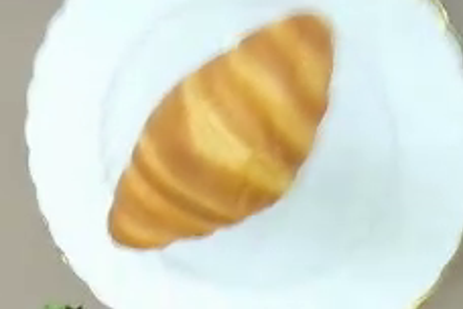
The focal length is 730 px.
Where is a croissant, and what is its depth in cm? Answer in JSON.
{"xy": [222, 147], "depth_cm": 30.7}
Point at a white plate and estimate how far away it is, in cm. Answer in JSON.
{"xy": [303, 283], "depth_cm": 35.1}
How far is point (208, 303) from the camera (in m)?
0.363
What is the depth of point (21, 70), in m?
0.375
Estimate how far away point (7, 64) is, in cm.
37.6
